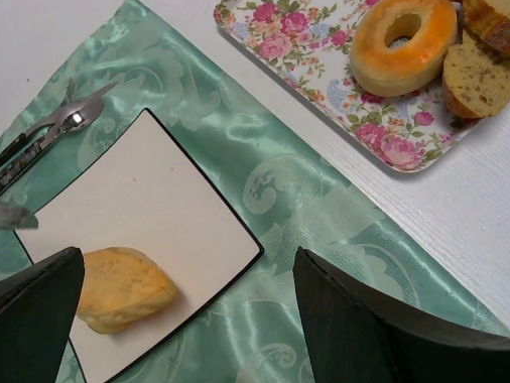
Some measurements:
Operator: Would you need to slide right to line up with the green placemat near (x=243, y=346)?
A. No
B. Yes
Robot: B
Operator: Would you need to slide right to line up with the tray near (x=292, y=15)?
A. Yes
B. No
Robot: A
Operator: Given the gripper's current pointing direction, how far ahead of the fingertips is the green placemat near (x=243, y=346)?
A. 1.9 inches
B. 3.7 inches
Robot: A
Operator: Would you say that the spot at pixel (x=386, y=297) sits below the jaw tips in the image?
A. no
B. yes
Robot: B
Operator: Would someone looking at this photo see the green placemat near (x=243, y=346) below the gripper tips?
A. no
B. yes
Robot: B
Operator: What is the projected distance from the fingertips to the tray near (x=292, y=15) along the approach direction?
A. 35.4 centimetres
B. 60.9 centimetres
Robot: A
